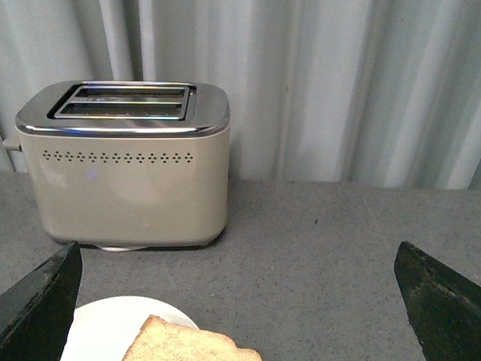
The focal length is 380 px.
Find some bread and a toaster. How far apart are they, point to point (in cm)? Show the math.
Bread: pixel (170, 357), depth ≈ 35.0 cm
Toaster: pixel (127, 156), depth ≈ 42.2 cm
Gap across the image ≈ 19.4 cm
Depth gap = 42.2 - 35.0 = 7.2 cm
Total distance = √(gap across the image² + depth gap²) = √(19.4² + 7.2²) = 20.7 cm
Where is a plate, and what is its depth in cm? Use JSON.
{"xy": [106, 326], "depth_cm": 40.5}
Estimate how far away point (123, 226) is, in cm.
47.7
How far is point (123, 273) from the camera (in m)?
0.476
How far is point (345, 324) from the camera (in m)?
0.407
